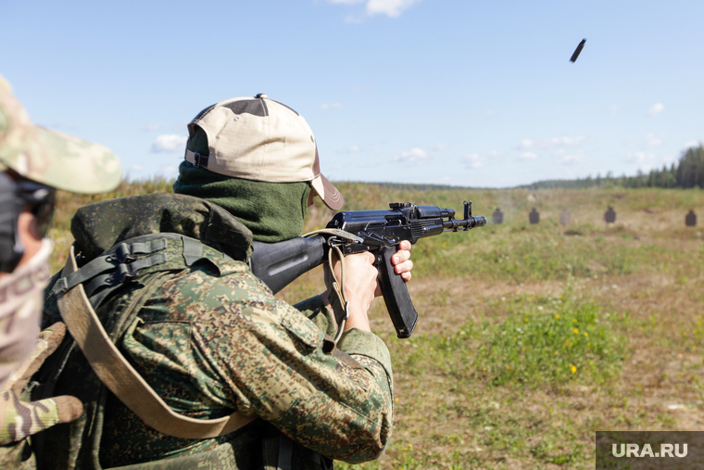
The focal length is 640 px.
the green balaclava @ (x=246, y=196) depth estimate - 86.5 cm.
